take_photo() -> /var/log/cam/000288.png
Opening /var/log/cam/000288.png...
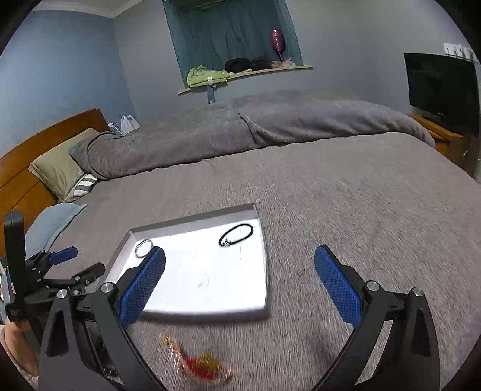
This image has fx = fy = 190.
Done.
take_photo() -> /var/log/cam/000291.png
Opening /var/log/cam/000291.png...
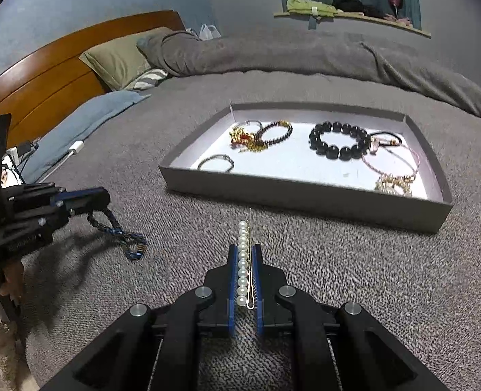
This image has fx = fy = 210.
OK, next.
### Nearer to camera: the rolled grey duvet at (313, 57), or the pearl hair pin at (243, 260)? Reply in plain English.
Looks like the pearl hair pin.

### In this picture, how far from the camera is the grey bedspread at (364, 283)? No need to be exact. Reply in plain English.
Somewhere near 11 centimeters.

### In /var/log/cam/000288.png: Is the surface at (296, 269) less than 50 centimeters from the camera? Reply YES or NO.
YES

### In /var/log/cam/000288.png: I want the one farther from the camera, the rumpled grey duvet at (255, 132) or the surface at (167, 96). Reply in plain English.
Probably the surface at (167, 96).

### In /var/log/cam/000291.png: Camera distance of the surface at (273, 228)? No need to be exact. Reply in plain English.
About 17 centimeters from the camera.

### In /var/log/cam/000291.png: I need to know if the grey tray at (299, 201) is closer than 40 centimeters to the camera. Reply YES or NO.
YES

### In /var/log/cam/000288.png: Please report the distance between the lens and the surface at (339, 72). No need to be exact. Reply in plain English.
About 163 centimeters.

